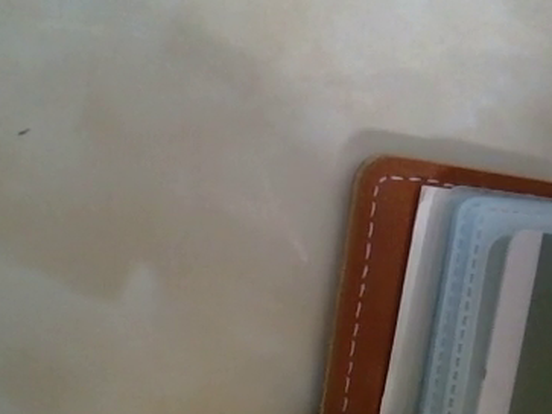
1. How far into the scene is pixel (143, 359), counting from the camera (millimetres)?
Somewhere near 83 mm.
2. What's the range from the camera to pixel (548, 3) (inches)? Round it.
Somewhere near 4 in.
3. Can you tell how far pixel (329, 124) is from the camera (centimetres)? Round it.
I'd estimate 9 cm.
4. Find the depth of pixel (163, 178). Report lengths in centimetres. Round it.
I'd say 8 cm.
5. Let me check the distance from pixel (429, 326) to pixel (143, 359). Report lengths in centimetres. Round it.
I'd say 4 cm.
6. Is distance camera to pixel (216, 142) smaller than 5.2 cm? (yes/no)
no
